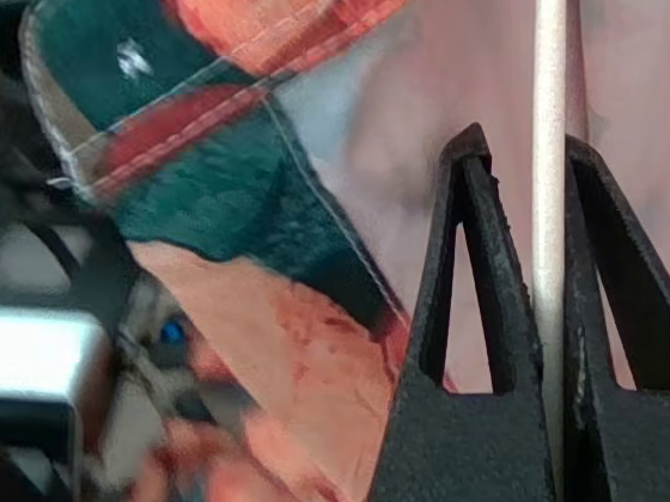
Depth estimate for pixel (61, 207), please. The camera is 59.0 centimeters from pixel (61, 207).
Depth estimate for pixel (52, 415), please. The camera is 47.4 centimeters from pixel (52, 415).
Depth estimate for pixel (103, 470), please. The camera is 50.4 centimeters from pixel (103, 470).
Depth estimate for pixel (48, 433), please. The camera is 47.4 centimeters from pixel (48, 433).
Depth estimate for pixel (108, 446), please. The camera is 51.2 centimeters from pixel (108, 446).
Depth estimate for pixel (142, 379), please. The camera is 54.9 centimeters from pixel (142, 379).
